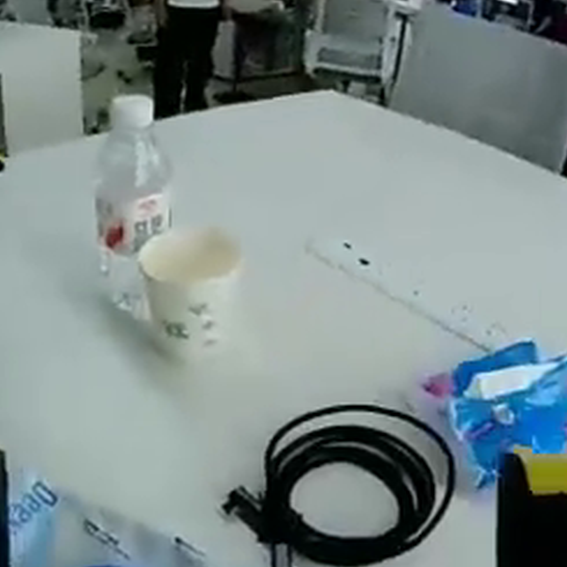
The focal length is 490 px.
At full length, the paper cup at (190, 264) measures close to 9.8 cm.
